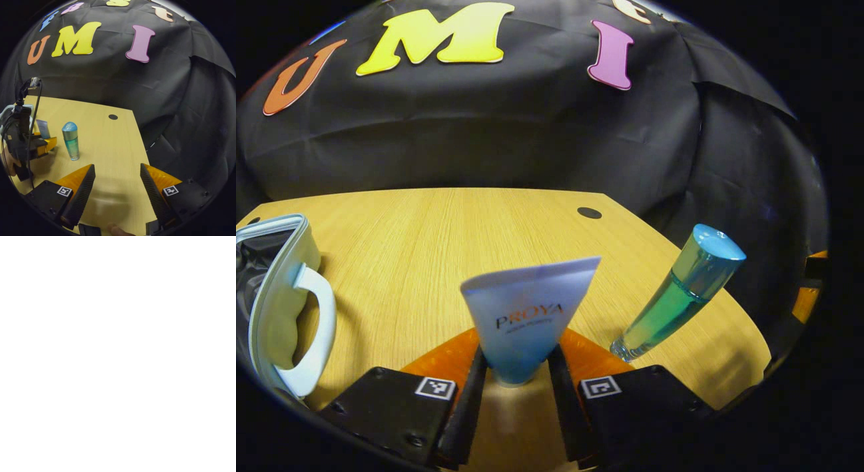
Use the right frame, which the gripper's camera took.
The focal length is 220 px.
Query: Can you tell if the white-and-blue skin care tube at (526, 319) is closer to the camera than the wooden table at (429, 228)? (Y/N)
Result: Y.
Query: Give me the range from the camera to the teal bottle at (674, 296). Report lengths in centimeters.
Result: 11.3 centimeters.
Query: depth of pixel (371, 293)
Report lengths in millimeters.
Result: 146 millimeters.
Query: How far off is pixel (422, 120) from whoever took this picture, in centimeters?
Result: 32.2 centimeters.
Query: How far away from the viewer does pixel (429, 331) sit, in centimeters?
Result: 13.6 centimeters.
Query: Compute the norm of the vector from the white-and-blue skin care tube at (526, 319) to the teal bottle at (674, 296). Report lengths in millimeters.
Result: 95 millimeters.
